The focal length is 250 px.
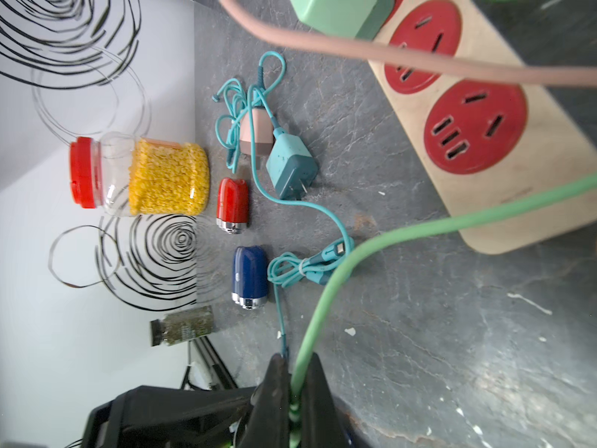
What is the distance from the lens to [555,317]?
10.9cm

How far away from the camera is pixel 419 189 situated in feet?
0.50

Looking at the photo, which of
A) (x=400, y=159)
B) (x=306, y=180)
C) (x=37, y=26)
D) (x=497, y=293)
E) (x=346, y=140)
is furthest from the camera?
(x=37, y=26)

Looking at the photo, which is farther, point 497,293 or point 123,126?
point 123,126

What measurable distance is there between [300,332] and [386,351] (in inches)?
4.05

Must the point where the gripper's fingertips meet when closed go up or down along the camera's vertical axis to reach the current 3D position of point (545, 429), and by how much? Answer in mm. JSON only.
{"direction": "down", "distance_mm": 34}

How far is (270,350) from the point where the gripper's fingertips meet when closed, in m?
0.24

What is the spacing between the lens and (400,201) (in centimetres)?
16.4

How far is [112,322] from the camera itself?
21.99 inches

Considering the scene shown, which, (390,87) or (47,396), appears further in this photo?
(47,396)

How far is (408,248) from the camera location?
160 mm

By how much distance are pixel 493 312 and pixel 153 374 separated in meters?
0.74

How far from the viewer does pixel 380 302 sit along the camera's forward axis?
179 mm

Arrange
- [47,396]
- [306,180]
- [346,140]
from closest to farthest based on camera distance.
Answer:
[346,140] → [306,180] → [47,396]

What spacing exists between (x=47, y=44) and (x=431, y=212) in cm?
70.1

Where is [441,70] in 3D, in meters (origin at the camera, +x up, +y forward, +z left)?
(0.061, 0.108, -0.061)

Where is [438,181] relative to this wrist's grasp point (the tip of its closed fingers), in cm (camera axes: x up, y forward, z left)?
(6.8, 2.2, -6.6)

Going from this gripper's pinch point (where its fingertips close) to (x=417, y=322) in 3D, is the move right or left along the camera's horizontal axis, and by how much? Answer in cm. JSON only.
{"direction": "right", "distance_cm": 7.5}

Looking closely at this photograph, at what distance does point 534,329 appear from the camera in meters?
0.11

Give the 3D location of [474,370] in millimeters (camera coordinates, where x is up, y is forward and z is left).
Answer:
(-71, 133, -92)

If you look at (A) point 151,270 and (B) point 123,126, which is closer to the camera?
(B) point 123,126

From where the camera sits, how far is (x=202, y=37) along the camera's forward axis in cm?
48.4

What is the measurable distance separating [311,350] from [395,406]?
0.13m

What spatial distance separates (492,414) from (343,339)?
0.10 m

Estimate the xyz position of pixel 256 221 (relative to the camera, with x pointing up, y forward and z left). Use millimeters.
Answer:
(4, 331, 56)

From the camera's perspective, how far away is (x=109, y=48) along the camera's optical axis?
509 millimetres

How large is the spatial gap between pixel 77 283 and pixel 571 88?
2.380 ft
